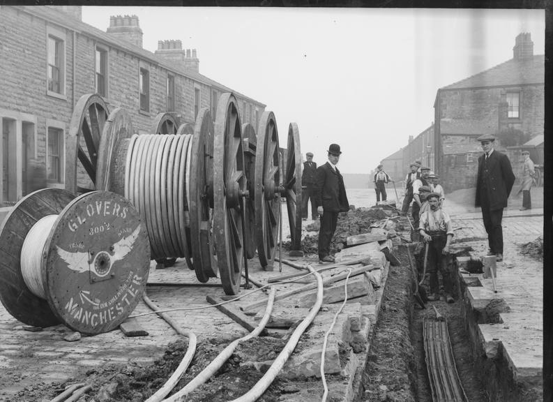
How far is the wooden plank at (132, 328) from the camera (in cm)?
559.0
